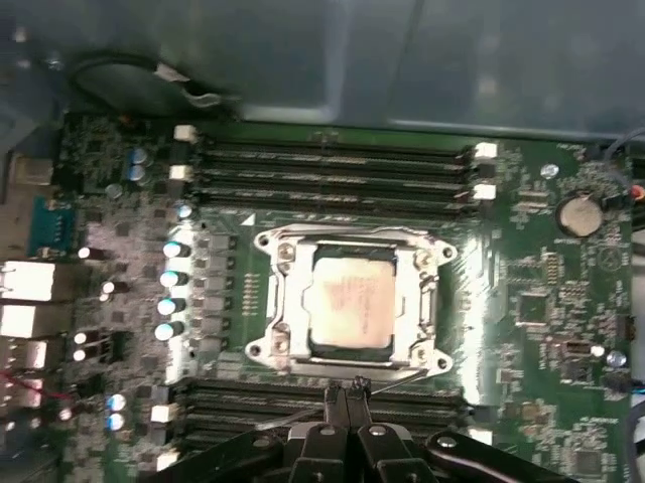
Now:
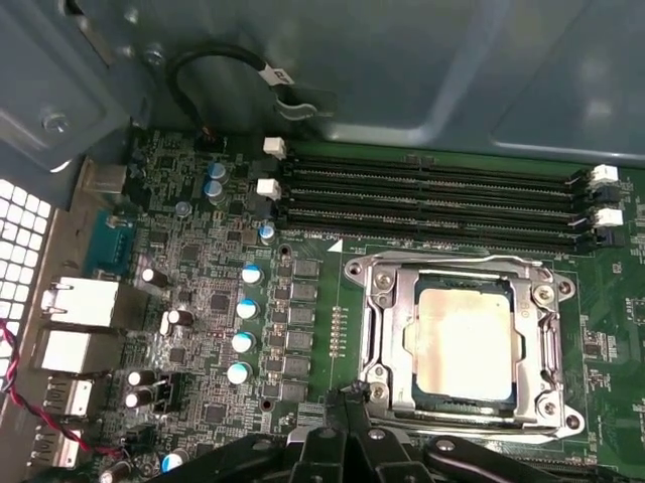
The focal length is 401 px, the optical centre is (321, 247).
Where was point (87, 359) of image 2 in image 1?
[36, 327]
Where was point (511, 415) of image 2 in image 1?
[389, 359]
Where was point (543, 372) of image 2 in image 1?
[419, 325]
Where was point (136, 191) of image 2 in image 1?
[67, 178]
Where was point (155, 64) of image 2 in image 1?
[57, 70]
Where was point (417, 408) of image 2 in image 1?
[312, 355]
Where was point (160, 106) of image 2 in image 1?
[78, 99]
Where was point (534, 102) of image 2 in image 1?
[409, 91]
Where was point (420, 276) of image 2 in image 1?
[319, 246]
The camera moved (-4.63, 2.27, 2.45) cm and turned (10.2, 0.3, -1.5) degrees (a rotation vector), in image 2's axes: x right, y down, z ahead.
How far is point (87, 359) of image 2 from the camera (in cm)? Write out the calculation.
In image 1: (36, 327)
Lens distortion: small
With the camera's turn undone = (36, 327) rotated by (-10.2, -0.3, 1.5) degrees = (15, 397)
Shift in x = 15 − 87 = -72 px
Pixels from centre = 15 − 321 = -306 px
Depth = (focal length × move right − pixels from centre × move ahead) ÷ shift = (401 × (-4.63) − (-306) × 2.45) ÷ (-72) = (-1856.63 − (-749.7)) ÷ (-72) = -1106.93 ÷ (-72) = 15.4 cm
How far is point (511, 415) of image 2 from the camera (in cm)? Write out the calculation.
In image 1: (389, 359)
Lens distortion: small
With the camera's turn undone = (389, 359) rotated by (-10.2, -0.3, 1.5) degrees = (387, 443)
Shift in x = 387 − 511 = -124 px
Pixels from centre = 387 − 321 = 66 px
Depth = (focal length × move right − pixels from centre × move ahead) ÷ shift = (401 × (-4.63) − 66 × 2.45) ÷ (-124) = (-1856.63 − 161.7) ÷ (-124) = -2018.33 ÷ (-124) = 16.3 cm
